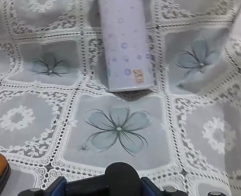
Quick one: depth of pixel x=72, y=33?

30.2 cm

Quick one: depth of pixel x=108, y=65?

27.2 cm

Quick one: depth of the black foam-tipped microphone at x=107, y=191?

11.7 cm

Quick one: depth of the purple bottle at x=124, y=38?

25.6 cm

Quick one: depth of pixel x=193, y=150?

19.9 cm

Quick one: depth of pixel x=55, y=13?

28.9 cm

